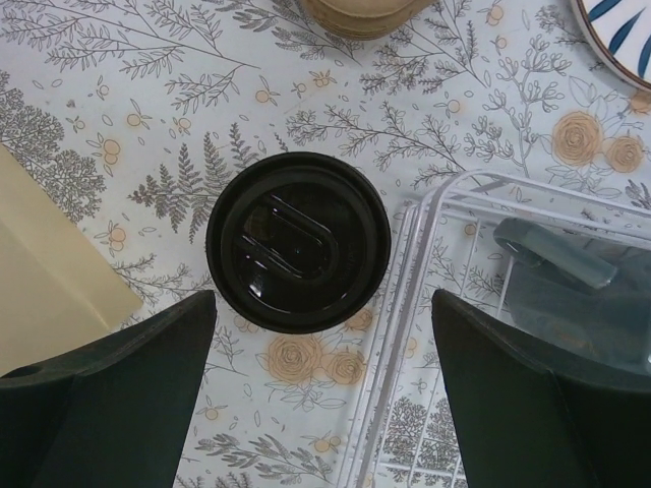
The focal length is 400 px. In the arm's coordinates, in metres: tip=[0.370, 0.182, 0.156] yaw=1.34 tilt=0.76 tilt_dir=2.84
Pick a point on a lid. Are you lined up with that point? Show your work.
Lid: pixel (299, 236)
Going straight down, the gripper lands at: (318, 281)
Offset right in the picture ~ -0.009 m
Offset up in the picture ~ 0.021 m
Picture right, in the arm's axes = (cos(yaw), sin(yaw)) = (cos(1.34), sin(1.34)) = (0.229, 0.973)
Picture up, in the arm's axes = (-sin(yaw), cos(yaw)) = (-0.973, 0.229)
Move = offset right * picture right + offset up * picture up = -0.009 * (0.229, 0.973) + 0.021 * (-0.973, 0.229) = (-0.022, -0.004) m
Goal = tip + move = (0.370, 0.182) + (-0.022, -0.004) = (0.348, 0.178) m
Length of the move = sqrt((-0.022)**2 + (-0.004)**2) = 0.022 m
Lined up (within 0.02 m)? 0.022 >= 0.02, so no
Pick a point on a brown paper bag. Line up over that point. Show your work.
Brown paper bag: pixel (64, 297)
Going straight down, the gripper lands at: (318, 281)
Offset right in the picture ~ -0.177 m
Offset up in the picture ~ -0.030 m
Picture right, in the arm's axes = (cos(yaw), sin(yaw)) = (cos(1.34), sin(1.34)) = (0.229, 0.973)
Picture up, in the arm's axes = (-sin(yaw), cos(yaw)) = (-0.973, 0.229)
Move = offset right * picture right + offset up * picture up = -0.177 * (0.229, 0.973) + (-0.030) * (-0.973, 0.229) = (-0.011, -0.179) m
Goal = tip + move = (0.370, 0.182) + (-0.011, -0.179) = (0.359, 0.003) m
Length of the move = sqrt((-0.011)**2 + (-0.179)**2) = 0.179 m
Already lined up (within 0.02 m)? 0.179 >= 0.02, so no
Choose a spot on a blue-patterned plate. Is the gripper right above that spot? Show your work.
Blue-patterned plate: pixel (615, 25)
Going straight down, the gripper lands at: (318, 281)
Offset right in the picture ~ 0.210 m
Offset up in the picture ~ 0.158 m
Picture right, in the arm's axes = (cos(yaw), sin(yaw)) = (cos(1.34), sin(1.34)) = (0.229, 0.973)
Picture up, in the arm's axes = (-sin(yaw), cos(yaw)) = (-0.973, 0.229)
Move = offset right * picture right + offset up * picture up = 0.210 * (0.229, 0.973) + 0.158 * (-0.973, 0.229) = (-0.106, 0.241) m
Goal = tip + move = (0.370, 0.182) + (-0.106, 0.241) = (0.264, 0.423) m
Length of the move = sqrt((-0.106)**2 + 0.241**2) = 0.263 m
Lined up (within 0.02 m)? 0.263 >= 0.02, so no
